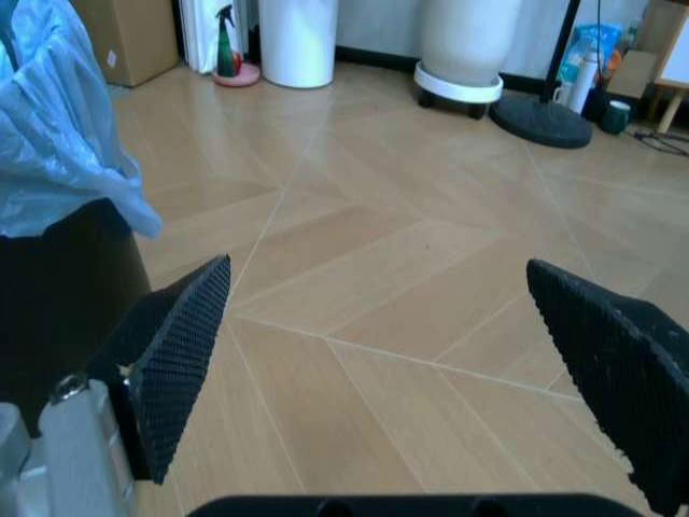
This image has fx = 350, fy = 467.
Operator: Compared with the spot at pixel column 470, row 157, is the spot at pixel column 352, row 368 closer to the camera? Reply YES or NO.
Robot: YES
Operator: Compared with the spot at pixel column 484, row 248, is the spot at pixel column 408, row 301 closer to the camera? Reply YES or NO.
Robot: YES
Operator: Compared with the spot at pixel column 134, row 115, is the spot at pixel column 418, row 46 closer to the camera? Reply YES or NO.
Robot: NO
